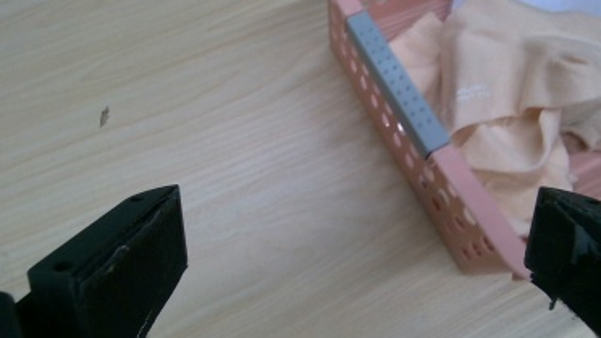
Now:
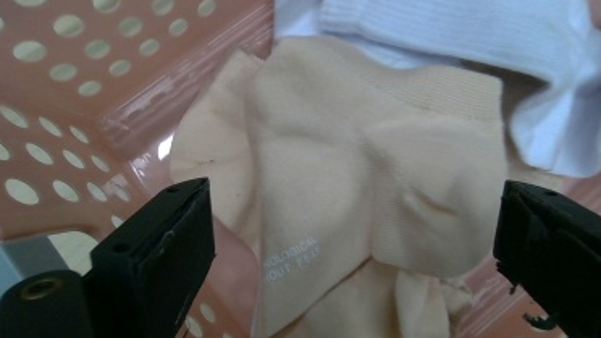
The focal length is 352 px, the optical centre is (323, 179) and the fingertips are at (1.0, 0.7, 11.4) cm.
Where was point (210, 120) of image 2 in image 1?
[404, 50]
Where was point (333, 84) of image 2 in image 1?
[508, 10]
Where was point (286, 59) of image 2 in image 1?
out of view
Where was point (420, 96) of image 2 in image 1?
[561, 22]
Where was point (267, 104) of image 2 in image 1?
[466, 18]
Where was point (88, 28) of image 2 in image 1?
out of view
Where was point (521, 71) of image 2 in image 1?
out of view
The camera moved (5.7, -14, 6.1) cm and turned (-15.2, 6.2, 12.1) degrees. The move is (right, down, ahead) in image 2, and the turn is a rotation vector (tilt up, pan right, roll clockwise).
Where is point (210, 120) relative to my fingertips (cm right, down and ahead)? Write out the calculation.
Match in image 1: (404, 50)
Lens distortion: small
With the camera's turn undone = (404, 50) rotated by (15.2, -6.2, -12.1) degrees = (331, -80)
Disparity in y = -80 - 120 = -200 px
Pixels from centre = -80 - 179 = -259 px
Depth = (focal length * move down - pixels from centre * move ahead) / disparity = (352 * (-14) - (-259) * 6.1) / (-200) = (-4928 - (-1579.9)) / (-200) = -3348.1 / (-200) = 16.7 cm
Right of the camera = (x - centre x) * depth / focal length = (210 - 323) * 16.7 / 352 = -5.4 cm
Down from the camera = (y - centre y) * depth / focal length = (120 - 179) * 16.7 / 352 = -2.8 cm
Offset = (right, down, depth) - fingertips = (-5.4, -2.8, 16.7) - (1.0, 0.7, 11.4) = (-6.4, -3.5, 5.3) cm
Would closing now pinch that exact spot? no
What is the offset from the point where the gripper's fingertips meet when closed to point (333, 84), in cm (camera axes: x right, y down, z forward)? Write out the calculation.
Match in image 1: (508, 10)
Lens distortion: small
With the camera's turn undone = (508, 10) rotated by (15.2, -6.2, -12.1) degrees = (438, -152)
Disparity in y = -152 - 84 = -236 px
Pixels from centre = -152 - 179 = -331 px
Depth = (focal length * move down - pixels from centre * move ahead) / disparity = (352 * (-14) - (-331) * 6.1) / (-236) = (-4928 - (-2019.1)) / (-236) = -2908.9 / (-236) = 12.3 cm
Right of the camera = (x - centre x) * depth / focal length = (333 - 323) * 12.3 / 352 = 0.3 cm
Down from the camera = (y - centre y) * depth / focal length = (84 - 179) * 12.3 / 352 = -3.3 cm
Offset = (right, down, depth) - fingertips = (0.3, -3.3, 12.3) - (1.0, 0.7, 11.4) = (-0.7, -4.0, 0.9) cm
Would closing now pinch that exact spot? no
